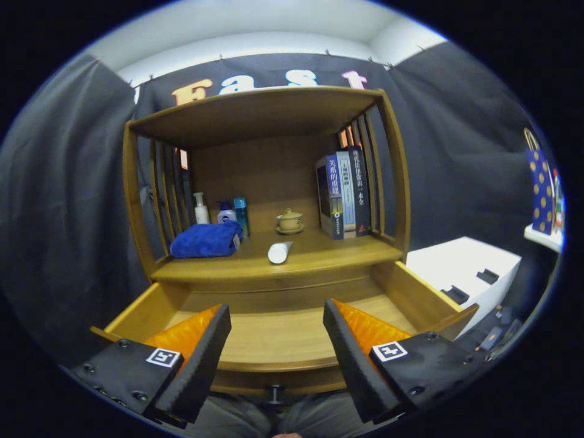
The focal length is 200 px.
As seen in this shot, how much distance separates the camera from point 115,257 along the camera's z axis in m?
0.717

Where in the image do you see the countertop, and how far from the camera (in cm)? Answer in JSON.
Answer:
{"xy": [330, 255], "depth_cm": 42.3}

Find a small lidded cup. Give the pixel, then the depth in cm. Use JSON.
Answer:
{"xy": [289, 221], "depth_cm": 63.0}

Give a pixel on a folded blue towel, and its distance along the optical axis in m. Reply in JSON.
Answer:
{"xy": [205, 240], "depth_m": 0.466}

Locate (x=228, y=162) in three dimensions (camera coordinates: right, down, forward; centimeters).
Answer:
(-22.9, -24.2, 67.9)

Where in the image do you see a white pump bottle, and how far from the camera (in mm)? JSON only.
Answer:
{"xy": [200, 209], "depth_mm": 643}

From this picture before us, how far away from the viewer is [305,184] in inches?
28.29

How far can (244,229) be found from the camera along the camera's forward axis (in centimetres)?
67.0

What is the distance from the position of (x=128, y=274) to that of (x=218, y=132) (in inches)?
38.56

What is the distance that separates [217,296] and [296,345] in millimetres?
263

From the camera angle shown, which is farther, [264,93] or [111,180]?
[111,180]

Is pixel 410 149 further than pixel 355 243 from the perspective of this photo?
Yes

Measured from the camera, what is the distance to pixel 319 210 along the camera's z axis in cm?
73.9

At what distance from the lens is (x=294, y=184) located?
2.348 ft

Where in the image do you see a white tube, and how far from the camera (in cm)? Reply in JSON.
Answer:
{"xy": [279, 252], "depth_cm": 40.6}

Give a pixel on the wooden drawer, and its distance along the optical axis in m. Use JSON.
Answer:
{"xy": [409, 292], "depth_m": 0.310}

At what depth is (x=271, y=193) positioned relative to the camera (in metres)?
0.713

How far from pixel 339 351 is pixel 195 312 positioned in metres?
0.406

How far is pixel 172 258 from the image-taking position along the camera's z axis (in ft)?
1.491

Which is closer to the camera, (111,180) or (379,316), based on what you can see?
(379,316)

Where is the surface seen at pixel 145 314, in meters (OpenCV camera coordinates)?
(-0.283, 0.213, 0.264)

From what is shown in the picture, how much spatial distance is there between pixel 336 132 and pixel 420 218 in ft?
3.131

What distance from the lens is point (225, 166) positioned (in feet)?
2.234
